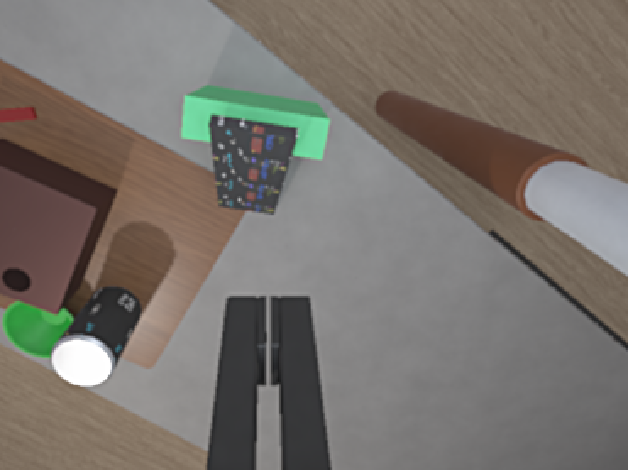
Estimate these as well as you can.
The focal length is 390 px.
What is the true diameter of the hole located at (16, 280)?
3.4 cm
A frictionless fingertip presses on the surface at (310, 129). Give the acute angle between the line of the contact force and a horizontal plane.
90°
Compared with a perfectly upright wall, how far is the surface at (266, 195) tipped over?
41°
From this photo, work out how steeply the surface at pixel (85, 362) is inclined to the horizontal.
0°
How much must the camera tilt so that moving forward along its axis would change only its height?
26°
